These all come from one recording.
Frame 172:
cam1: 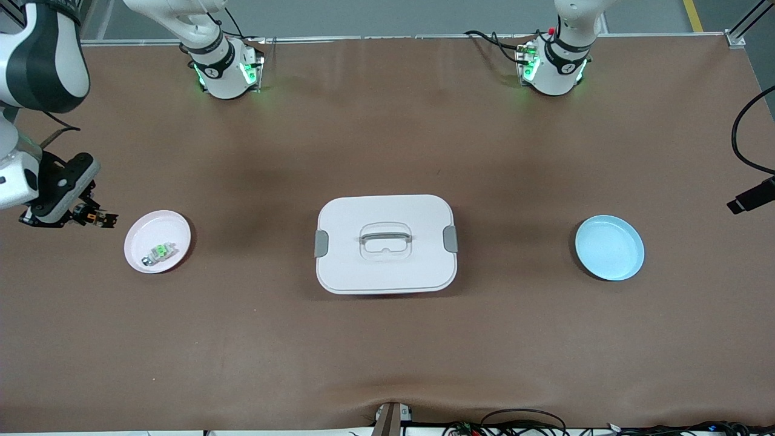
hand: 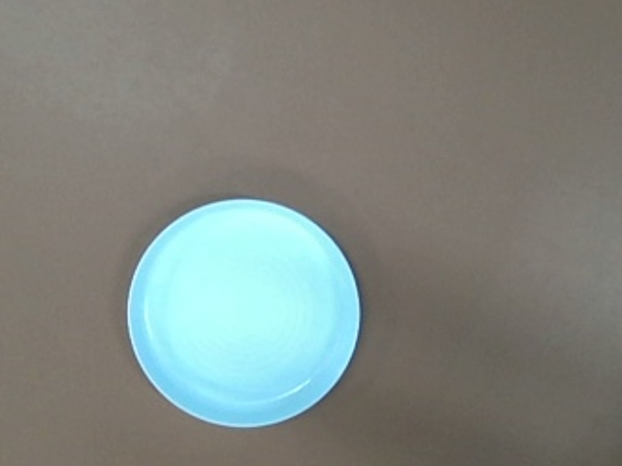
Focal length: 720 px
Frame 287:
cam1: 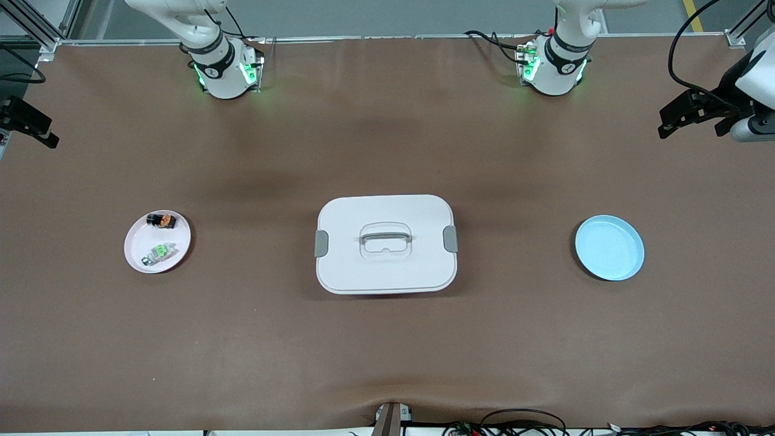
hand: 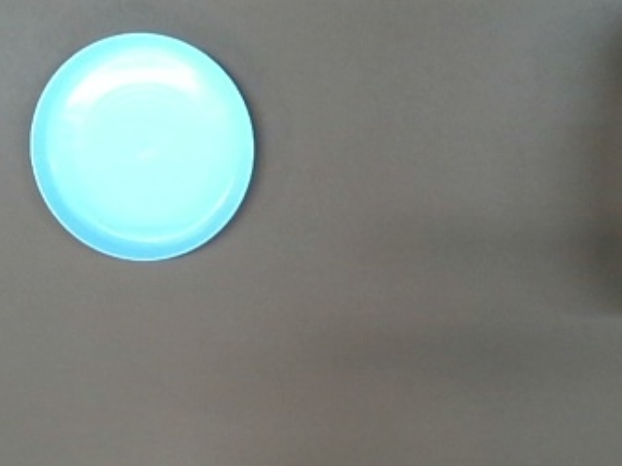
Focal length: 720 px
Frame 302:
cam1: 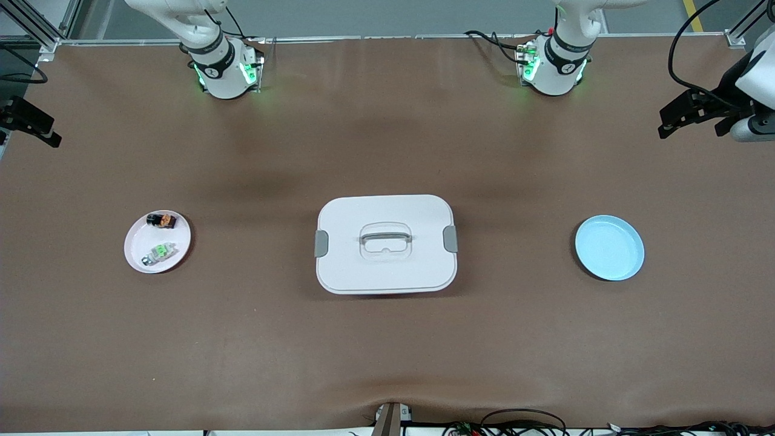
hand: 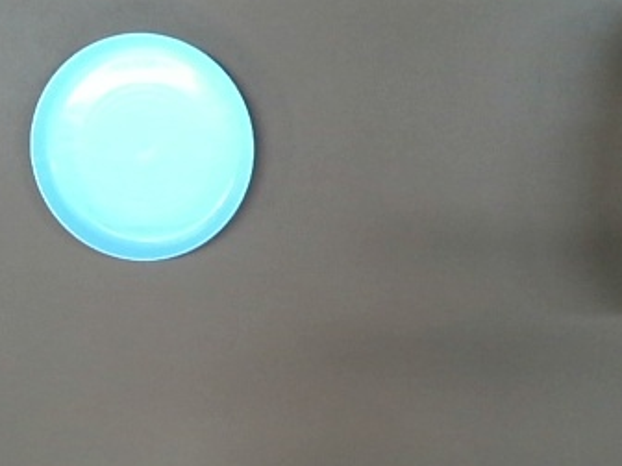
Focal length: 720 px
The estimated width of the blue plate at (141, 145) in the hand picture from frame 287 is 187 millimeters.
